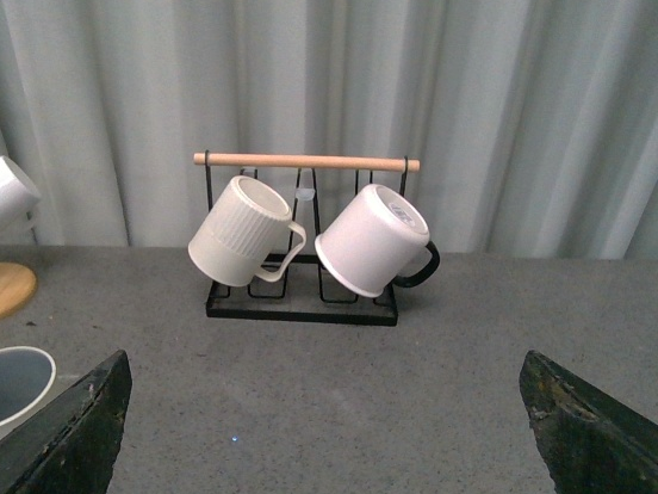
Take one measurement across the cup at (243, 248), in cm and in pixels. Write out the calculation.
Actual size ~ 11.5 cm
Edges: (220, 283), (279, 194)
Size in the image = sqrt((279 - 220)**2 + (283 - 194)**2) = 107 px
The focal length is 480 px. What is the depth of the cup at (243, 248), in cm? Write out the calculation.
Depth = focal length * actual size / size in the image = 480 * 11.5 / 107 = 51.6 cm
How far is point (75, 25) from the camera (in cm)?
55.2
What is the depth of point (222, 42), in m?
0.568
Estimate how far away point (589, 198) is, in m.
0.667
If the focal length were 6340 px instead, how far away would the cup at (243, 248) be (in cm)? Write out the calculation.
Depth = focal length * actual size / size in the image = 6340 * 11.5 / 107 = 681.4 cm
